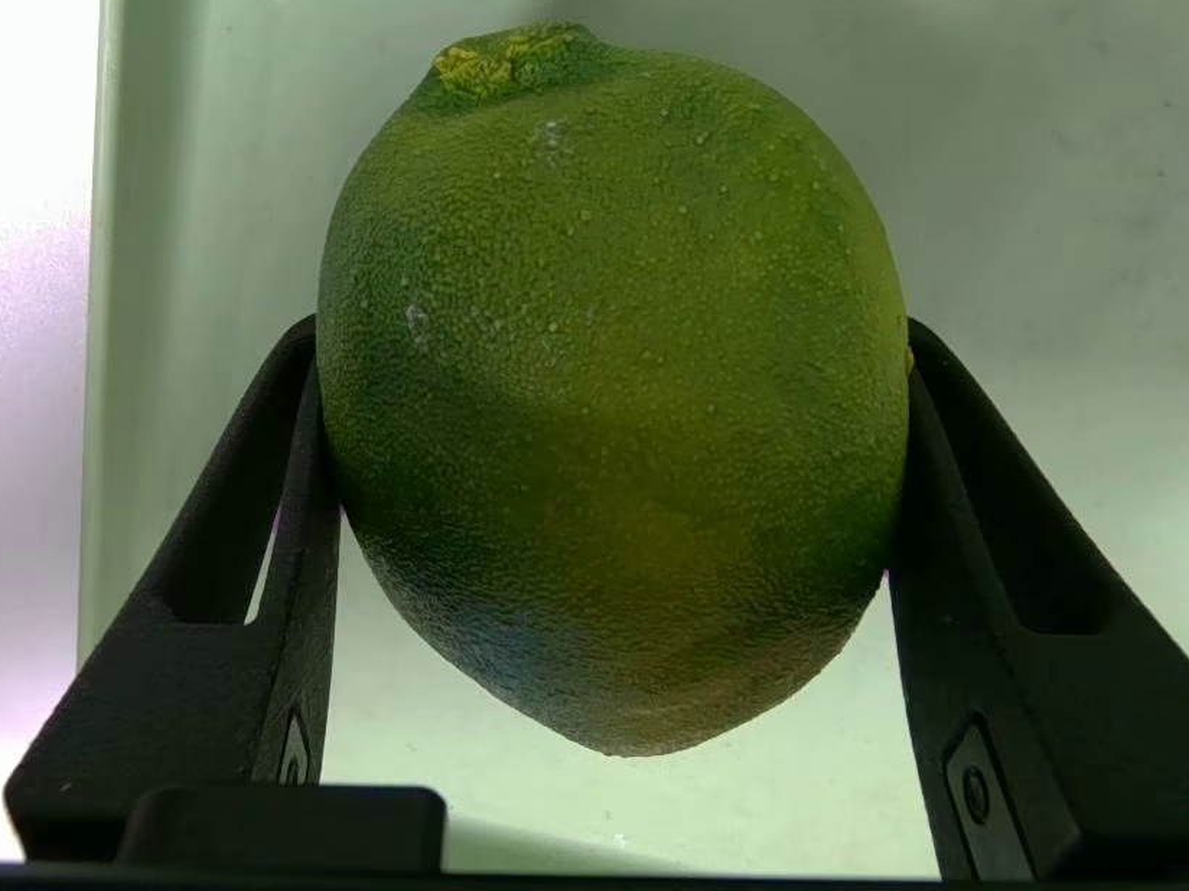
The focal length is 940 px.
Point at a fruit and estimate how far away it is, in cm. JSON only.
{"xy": [615, 316], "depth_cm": 8.5}
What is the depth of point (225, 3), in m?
0.12
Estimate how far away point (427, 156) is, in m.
0.09
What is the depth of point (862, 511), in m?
0.09
